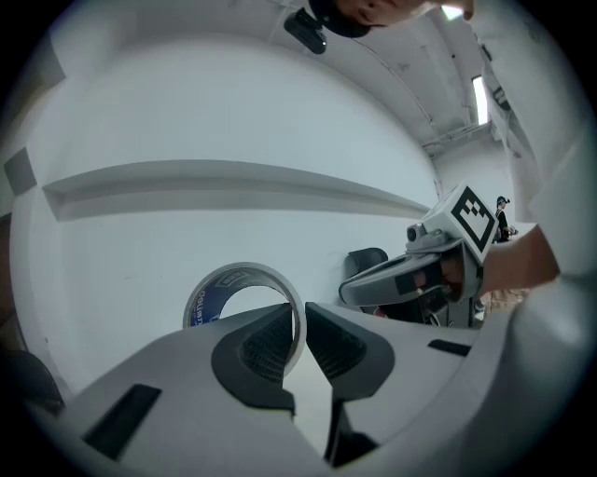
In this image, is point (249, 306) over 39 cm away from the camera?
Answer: yes
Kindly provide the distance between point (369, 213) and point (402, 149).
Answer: 124.2 cm
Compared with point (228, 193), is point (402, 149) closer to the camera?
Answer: no
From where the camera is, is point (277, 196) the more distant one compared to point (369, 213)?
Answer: no
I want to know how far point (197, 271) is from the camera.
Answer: 49.8 cm
